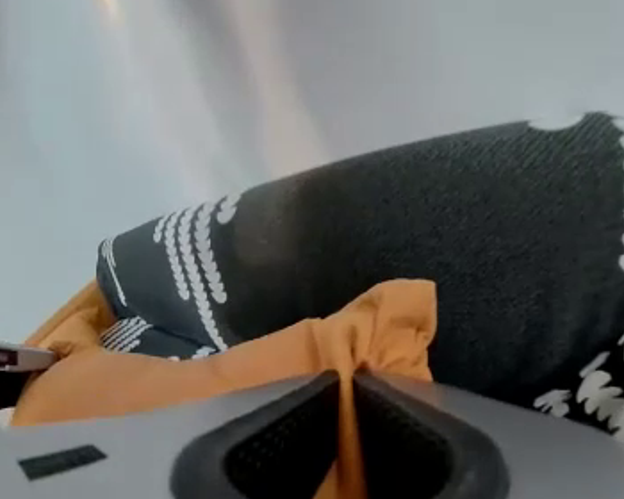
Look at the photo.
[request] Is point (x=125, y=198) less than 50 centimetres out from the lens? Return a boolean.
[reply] False
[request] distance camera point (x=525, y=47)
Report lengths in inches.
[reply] 5.4 inches
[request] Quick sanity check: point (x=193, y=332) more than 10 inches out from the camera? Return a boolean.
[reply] True
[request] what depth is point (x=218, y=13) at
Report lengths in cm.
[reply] 24.9 centimetres
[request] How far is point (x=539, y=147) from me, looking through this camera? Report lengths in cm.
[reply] 14.9 centimetres
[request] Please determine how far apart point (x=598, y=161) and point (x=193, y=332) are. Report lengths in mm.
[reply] 690 millimetres
